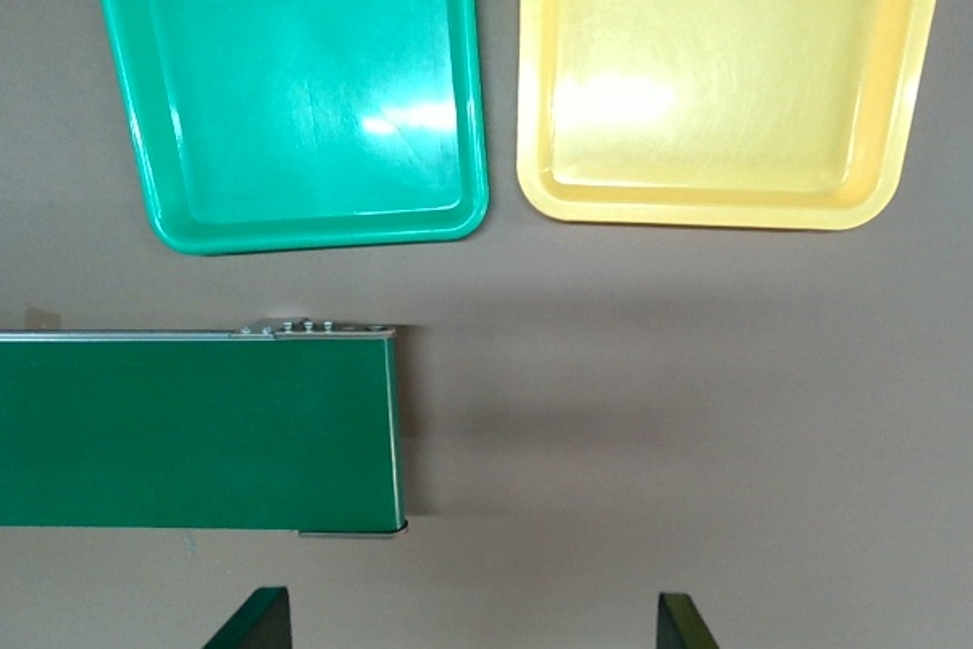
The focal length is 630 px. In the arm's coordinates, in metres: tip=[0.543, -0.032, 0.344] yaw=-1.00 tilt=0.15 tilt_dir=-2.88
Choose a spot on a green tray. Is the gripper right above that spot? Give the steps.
Green tray: pixel (302, 120)
Where the gripper would land: (522, 345)
Error right in the picture ≈ -0.160 m
Error up in the picture ≈ 0.171 m
Picture right, in the arm's axes = (cos(yaw), sin(yaw)) = (cos(-1.00), sin(-1.00)) = (0.540, -0.841)
Picture up, in the arm's axes = (-sin(yaw), cos(yaw)) = (0.841, 0.540)
Move = error right * picture right + error up * picture up = -0.160 * (0.540, -0.841) + 0.171 * (0.841, 0.540) = (0.057, 0.227) m
New position = tip + move = (0.543, -0.032) + (0.057, 0.227) = (0.600, 0.195) m
Distance to move = sqrt(0.057^2 + 0.227^2) = 0.234 m
Lined up (within 0.02 m)? 0.234 >= 0.02, so no
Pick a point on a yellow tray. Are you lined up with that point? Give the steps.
Yellow tray: pixel (680, 107)
Where the gripper would land: (522, 345)
Error right in the picture ≈ 0.115 m
Error up in the picture ≈ 0.175 m
Picture right, in the arm's axes = (cos(yaw), sin(yaw)) = (cos(-1.00), sin(-1.00)) = (0.540, -0.841)
Picture up, in the arm's axes = (-sin(yaw), cos(yaw)) = (0.841, 0.540)
Move = error right * picture right + error up * picture up = 0.115 * (0.540, -0.841) + 0.175 * (0.841, 0.540) = (0.209, -0.002) m
New position = tip + move = (0.543, -0.032) + (0.209, -0.002) = (0.752, -0.034) m
Distance to move = sqrt(0.209^2 + (-0.002)^2) = 0.209 m
Lined up (within 0.02 m)? 0.209 >= 0.02, so no
